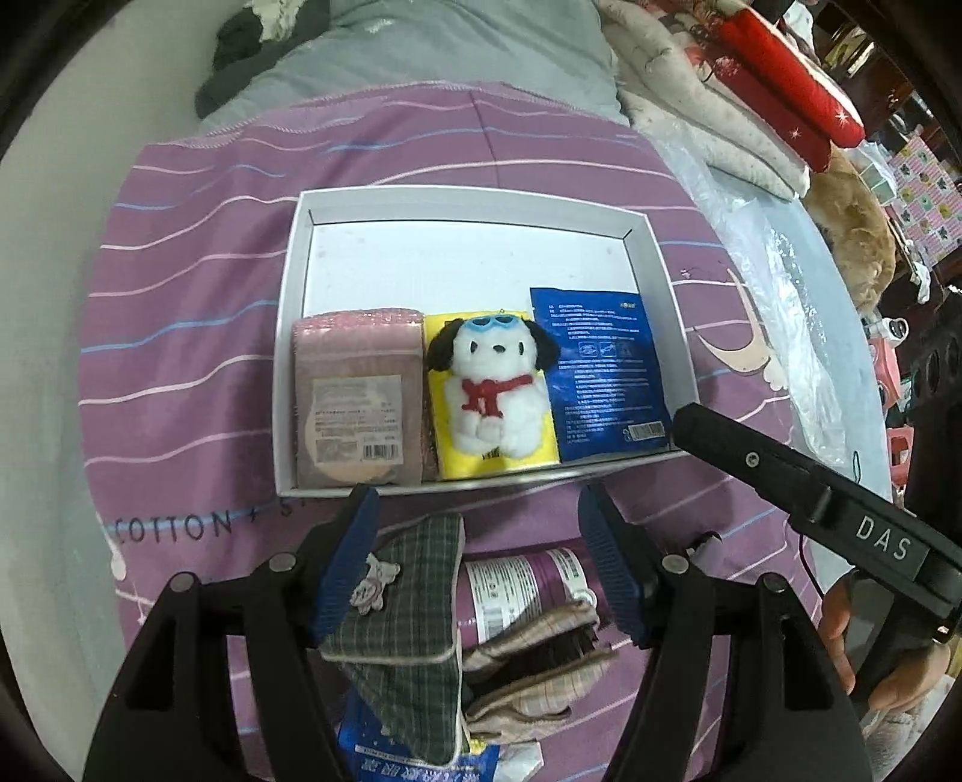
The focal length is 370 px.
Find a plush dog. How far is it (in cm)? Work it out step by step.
Position in the image: (496, 392)
Edges: (474, 454), (500, 314)
Span in pixels = sqrt((500 - 474)**2 + (454 - 314)**2) = 142 px
Real span ~ 7.5 cm
Distance = focal length * real span / span in pixels = 370 * 7.5 / 142 = 19.5 cm
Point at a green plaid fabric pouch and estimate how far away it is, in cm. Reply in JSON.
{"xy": [398, 652], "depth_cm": 12.8}
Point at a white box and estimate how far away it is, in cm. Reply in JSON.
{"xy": [428, 248], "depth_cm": 24.8}
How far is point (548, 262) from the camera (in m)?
0.27
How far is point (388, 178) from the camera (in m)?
0.24
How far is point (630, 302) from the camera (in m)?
0.27
